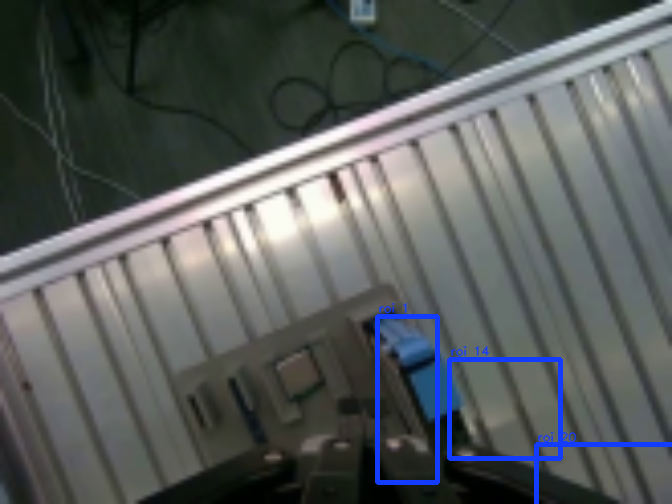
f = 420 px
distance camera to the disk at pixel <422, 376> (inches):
8.4
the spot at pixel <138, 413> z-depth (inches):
14.4
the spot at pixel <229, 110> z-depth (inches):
47.1
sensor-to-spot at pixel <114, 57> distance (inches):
46.7
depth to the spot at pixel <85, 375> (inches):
14.3
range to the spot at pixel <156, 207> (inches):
14.5
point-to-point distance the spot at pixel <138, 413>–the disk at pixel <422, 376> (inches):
10.9
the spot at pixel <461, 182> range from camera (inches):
15.0
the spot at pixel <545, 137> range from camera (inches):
15.3
